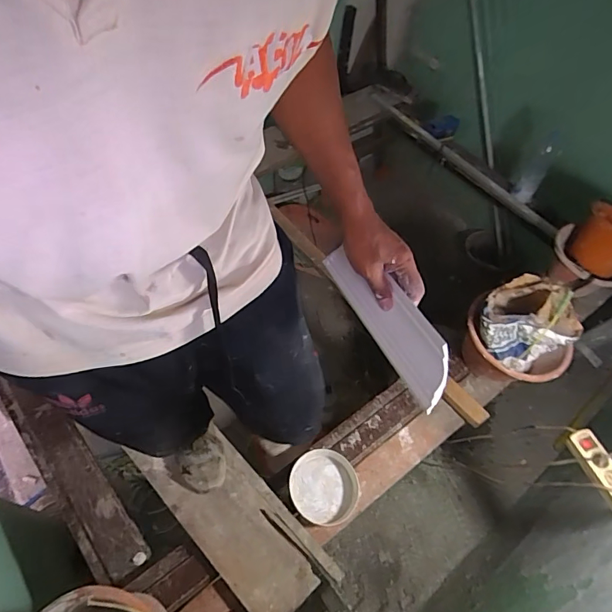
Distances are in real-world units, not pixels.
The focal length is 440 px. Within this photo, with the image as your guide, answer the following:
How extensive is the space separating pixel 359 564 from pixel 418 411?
0.887m

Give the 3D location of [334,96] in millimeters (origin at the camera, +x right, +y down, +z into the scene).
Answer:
(31, -231, 488)

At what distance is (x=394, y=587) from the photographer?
69.52 inches

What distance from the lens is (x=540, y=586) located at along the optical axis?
3.530 feet

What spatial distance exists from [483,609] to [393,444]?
0.496 m

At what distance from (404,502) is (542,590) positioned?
947 millimetres

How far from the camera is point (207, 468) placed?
1138 millimetres

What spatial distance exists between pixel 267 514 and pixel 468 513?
1.190 metres

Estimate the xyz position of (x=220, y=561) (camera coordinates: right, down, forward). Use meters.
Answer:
(-0.207, 0.617, 1.068)

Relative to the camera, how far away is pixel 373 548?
1.851 m

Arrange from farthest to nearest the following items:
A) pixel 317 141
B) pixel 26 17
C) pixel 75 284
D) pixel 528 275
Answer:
pixel 528 275, pixel 317 141, pixel 75 284, pixel 26 17

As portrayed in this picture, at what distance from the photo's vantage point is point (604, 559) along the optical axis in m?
0.923

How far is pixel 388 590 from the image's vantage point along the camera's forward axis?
176.4 cm

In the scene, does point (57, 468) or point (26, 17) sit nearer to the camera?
point (26, 17)

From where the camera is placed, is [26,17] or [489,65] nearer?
[26,17]

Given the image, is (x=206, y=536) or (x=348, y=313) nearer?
(x=206, y=536)

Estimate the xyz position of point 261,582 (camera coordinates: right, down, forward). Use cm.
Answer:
(-10.6, 66.0, 105.8)

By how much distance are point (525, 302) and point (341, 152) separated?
39.34 inches

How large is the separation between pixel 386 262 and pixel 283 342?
0.562 ft

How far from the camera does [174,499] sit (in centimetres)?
113.9

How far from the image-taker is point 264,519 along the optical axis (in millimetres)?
1134

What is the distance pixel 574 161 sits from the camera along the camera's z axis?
1598 millimetres

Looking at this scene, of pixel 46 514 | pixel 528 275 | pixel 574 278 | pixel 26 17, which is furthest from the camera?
pixel 46 514
